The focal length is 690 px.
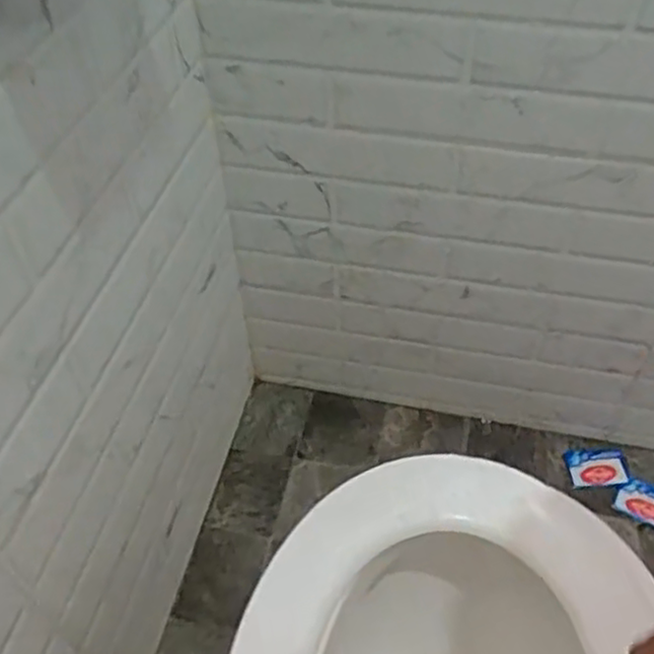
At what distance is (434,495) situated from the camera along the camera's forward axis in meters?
0.659

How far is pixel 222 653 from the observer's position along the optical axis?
3.077 feet

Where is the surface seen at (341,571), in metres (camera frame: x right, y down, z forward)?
(0.013, 0.206, 0.614)

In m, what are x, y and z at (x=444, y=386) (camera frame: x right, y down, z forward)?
(0.188, 0.093, 1.108)

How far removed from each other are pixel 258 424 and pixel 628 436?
1.955ft

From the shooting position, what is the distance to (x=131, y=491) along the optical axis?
783 mm

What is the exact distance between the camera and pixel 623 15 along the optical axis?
1.992 feet

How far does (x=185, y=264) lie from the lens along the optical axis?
822mm

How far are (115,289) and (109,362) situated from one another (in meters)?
0.069

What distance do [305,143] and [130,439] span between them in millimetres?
384

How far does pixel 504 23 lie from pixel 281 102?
0.854ft

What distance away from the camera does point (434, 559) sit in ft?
2.430

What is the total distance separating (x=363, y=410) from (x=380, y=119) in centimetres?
54.7

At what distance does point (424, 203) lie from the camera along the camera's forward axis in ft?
2.753

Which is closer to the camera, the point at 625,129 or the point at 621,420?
the point at 625,129

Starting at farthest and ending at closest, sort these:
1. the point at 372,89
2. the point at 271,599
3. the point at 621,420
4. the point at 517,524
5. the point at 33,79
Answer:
the point at 621,420 > the point at 372,89 > the point at 517,524 > the point at 271,599 > the point at 33,79

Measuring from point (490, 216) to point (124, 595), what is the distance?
0.611m

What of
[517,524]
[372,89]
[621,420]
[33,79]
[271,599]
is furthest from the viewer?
[621,420]

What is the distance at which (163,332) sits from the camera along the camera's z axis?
0.796m

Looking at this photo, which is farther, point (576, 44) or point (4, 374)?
point (576, 44)

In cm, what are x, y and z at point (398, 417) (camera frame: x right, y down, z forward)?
(11.9, 14.6, 115.1)

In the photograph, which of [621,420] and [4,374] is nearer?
[4,374]

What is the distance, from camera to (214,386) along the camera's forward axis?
0.993m
